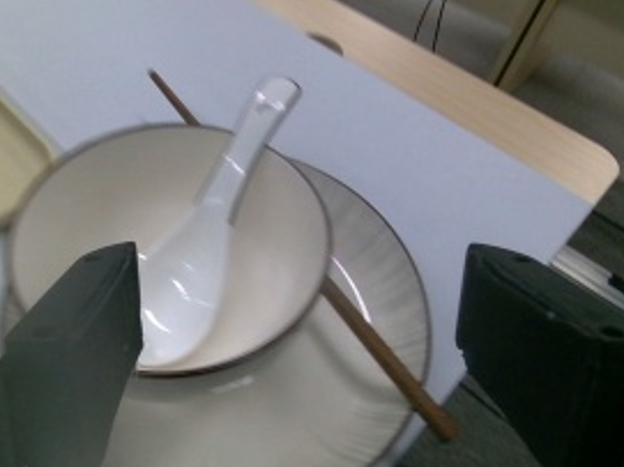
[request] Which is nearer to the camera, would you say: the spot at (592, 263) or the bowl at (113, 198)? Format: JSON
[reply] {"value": "bowl at (113, 198)"}
